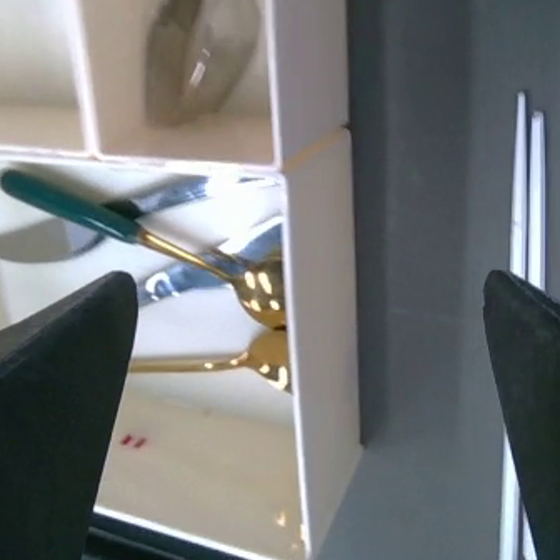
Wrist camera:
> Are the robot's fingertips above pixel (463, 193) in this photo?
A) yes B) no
B
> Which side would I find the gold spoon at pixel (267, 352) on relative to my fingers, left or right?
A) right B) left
B
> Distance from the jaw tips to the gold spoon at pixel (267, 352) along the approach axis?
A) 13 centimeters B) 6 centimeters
B
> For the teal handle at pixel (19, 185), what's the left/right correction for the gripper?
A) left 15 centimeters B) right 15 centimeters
A
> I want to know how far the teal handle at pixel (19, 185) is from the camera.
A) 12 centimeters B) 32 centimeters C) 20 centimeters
B
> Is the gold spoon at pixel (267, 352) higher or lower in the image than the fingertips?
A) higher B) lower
B
